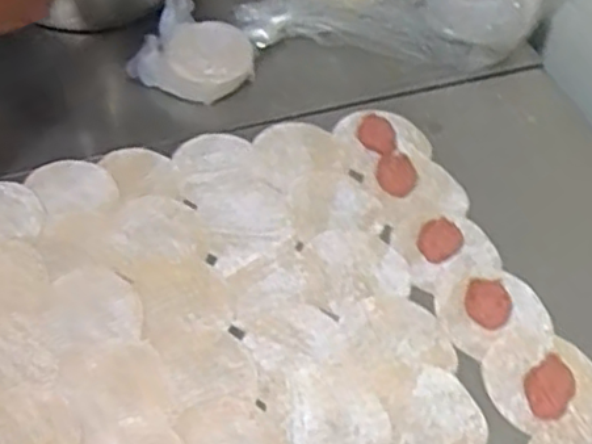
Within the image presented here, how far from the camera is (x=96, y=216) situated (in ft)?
2.21

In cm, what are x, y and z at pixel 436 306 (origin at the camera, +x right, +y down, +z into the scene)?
(10.6, 6.3, 64.1)

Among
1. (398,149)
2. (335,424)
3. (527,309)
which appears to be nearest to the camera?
(335,424)

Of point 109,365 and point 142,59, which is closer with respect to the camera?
point 109,365

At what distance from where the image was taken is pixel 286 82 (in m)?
0.79

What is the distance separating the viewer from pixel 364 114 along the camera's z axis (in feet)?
2.48

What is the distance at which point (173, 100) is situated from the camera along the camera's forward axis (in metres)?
0.76

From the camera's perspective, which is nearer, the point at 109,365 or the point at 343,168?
the point at 109,365

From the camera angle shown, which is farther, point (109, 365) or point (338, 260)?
point (338, 260)

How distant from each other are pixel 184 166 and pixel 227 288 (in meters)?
0.13

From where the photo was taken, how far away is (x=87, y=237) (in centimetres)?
65.7

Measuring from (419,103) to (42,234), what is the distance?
0.38m

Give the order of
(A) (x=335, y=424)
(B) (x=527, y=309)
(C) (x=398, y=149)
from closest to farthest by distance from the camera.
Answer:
(A) (x=335, y=424), (B) (x=527, y=309), (C) (x=398, y=149)

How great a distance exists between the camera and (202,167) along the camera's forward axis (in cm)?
70.8

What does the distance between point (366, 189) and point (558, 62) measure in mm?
269

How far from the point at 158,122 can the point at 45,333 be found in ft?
0.82

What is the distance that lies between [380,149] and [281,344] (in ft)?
0.70

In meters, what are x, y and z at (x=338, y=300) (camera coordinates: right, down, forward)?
(0.032, 0.059, 0.639)

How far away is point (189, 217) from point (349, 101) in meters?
0.22

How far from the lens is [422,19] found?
2.626 feet

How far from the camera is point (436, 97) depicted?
2.639ft

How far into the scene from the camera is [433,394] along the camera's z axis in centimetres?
59.6

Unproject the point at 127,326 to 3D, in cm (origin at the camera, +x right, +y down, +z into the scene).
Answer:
(-12.7, 7.8, 61.1)
